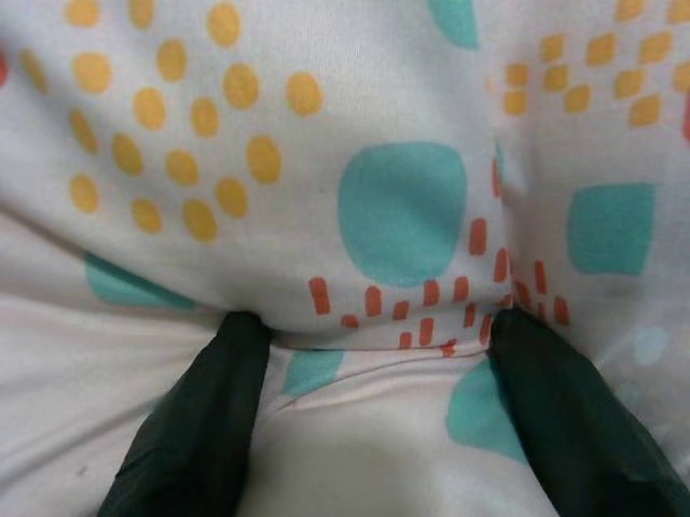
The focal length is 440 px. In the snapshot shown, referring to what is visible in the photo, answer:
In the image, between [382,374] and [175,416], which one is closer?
[175,416]

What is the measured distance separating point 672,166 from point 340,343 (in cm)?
6.6

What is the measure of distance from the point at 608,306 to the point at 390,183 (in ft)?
0.15

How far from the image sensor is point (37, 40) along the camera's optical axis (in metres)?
0.06

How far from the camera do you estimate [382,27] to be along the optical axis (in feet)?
0.20

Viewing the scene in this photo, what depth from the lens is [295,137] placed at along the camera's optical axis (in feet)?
0.22

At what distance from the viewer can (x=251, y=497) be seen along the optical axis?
7.8 centimetres

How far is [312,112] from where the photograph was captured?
66 mm

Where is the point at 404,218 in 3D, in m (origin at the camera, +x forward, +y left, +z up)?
(0.075, -0.010, 0.007)

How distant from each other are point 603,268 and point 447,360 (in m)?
0.04

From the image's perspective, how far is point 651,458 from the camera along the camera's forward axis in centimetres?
6.3

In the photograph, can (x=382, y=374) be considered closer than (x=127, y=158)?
No

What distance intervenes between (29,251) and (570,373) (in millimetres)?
101

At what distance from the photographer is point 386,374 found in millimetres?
94

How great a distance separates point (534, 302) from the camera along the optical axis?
9.2 cm

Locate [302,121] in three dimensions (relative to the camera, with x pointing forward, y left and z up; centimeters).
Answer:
(6.6, 0.7, 2.1)

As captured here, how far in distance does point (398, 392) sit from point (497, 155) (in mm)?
51

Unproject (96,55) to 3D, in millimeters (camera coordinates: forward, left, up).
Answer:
(65, 37, 30)

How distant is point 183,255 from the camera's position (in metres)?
0.08

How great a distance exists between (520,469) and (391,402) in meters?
0.03
